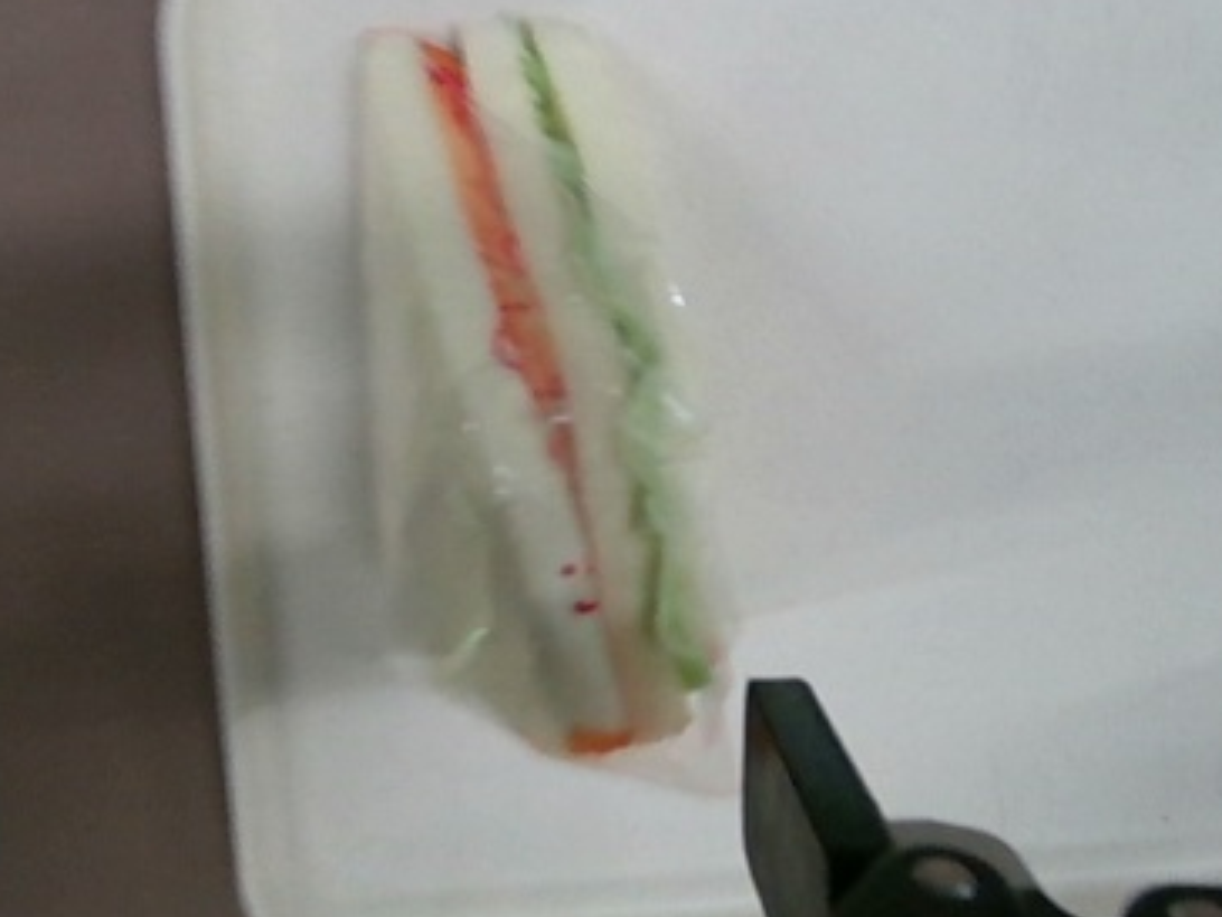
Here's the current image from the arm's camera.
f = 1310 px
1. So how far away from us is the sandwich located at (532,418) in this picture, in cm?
The depth is 25.2 centimeters.
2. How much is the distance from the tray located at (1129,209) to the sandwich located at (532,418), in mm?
That's roughly 152 millimeters.
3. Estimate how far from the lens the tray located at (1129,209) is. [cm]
Somewhere near 29.9 centimeters.
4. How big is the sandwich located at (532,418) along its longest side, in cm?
14.8 centimeters.
